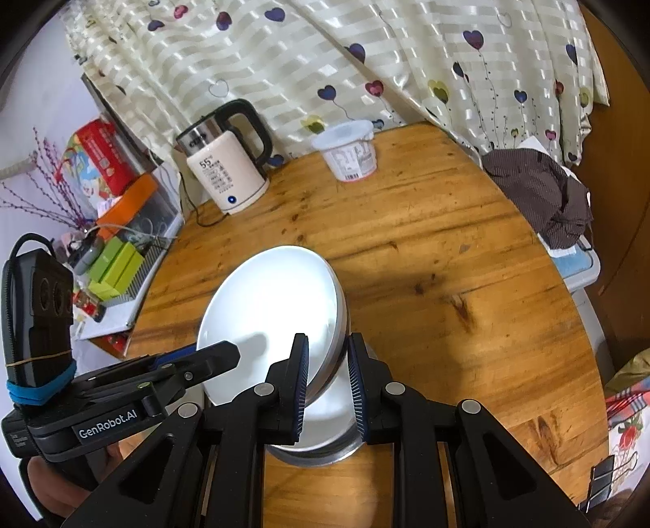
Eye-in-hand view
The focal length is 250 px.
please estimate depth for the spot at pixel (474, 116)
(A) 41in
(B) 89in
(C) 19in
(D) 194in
(C) 19in
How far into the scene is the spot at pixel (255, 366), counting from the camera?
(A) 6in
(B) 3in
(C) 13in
(A) 6in
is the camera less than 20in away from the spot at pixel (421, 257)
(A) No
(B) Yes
(B) Yes
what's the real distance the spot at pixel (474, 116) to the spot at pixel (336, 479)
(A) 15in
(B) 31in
(B) 31in
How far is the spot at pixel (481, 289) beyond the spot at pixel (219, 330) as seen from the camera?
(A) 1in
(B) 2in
(B) 2in
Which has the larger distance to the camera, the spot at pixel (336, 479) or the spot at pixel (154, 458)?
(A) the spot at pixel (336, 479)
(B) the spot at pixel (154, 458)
(A) the spot at pixel (336, 479)
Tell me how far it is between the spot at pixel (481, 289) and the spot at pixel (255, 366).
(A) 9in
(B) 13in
(A) 9in
